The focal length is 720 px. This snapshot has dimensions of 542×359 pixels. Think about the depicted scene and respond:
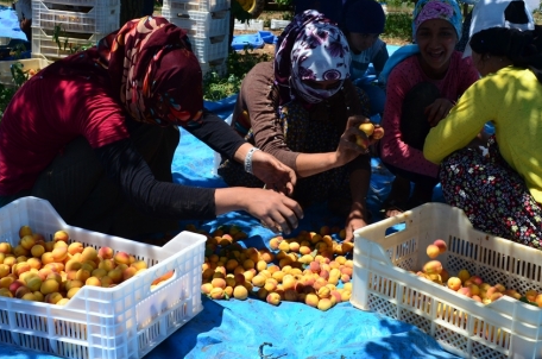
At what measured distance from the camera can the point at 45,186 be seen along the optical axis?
3137 millimetres

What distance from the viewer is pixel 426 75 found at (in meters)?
3.91

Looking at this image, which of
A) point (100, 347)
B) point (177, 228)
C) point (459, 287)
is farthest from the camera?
point (177, 228)

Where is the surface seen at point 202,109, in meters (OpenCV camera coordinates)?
(-0.29, -0.29, 3.05)

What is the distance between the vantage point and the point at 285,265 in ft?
11.1

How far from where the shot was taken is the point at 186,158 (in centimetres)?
475

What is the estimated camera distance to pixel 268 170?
318 centimetres

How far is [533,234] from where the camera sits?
3009 mm

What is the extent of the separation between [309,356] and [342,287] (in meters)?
0.65

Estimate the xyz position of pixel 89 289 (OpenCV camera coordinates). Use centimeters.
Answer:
(-57, 35, 231)

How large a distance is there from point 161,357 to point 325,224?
150cm

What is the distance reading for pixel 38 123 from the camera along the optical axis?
295 cm

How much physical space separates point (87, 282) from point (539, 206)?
1814mm

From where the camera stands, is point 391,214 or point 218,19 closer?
point 391,214

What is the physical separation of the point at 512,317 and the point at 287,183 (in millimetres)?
1155

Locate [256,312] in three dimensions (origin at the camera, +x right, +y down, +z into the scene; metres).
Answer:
(-0.06, 0.54, 2.98)

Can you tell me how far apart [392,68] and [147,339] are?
2.22 m

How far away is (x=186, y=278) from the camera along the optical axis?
107 inches

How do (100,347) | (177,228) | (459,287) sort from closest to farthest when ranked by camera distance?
1. (100,347)
2. (459,287)
3. (177,228)

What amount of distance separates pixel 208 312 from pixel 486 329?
1.08 meters

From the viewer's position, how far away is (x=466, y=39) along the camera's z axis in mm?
6926

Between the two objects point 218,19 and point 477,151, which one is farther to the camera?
point 218,19

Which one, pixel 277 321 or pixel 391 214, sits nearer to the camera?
pixel 277 321
